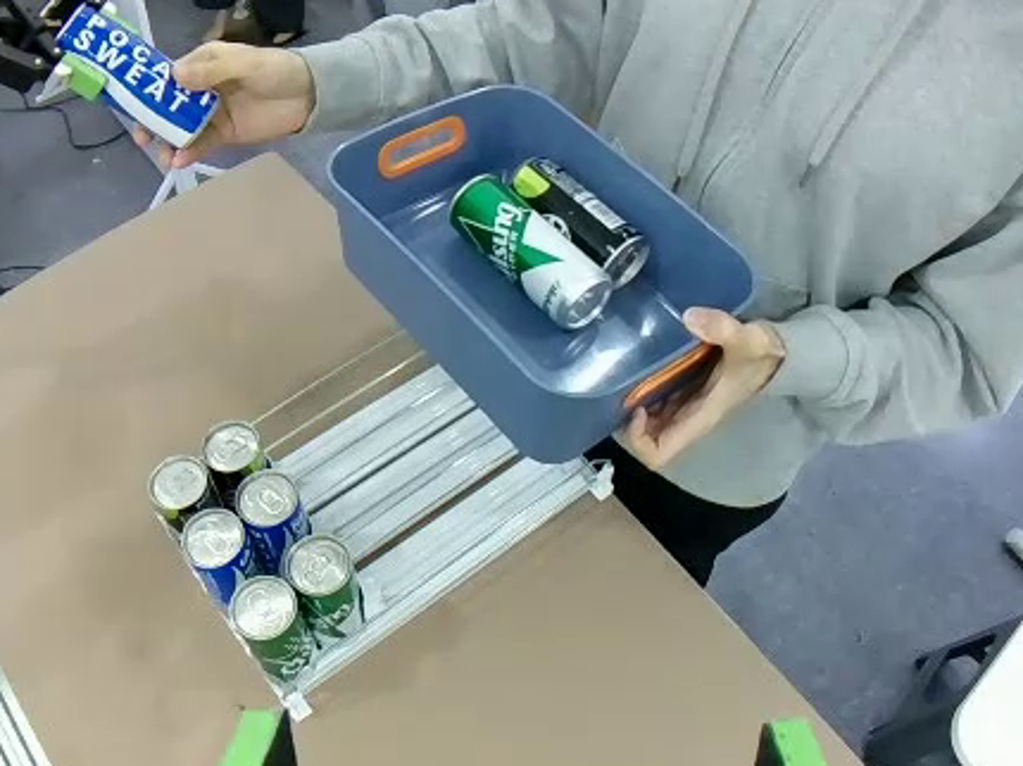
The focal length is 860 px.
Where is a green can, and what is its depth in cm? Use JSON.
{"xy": [503, 227], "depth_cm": 59.9}
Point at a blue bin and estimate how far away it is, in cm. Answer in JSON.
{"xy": [555, 391], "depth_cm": 50.2}
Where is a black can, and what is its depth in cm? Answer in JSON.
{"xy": [610, 239], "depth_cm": 60.0}
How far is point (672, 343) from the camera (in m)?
0.616
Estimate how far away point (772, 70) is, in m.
0.551
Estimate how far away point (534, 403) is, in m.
0.527
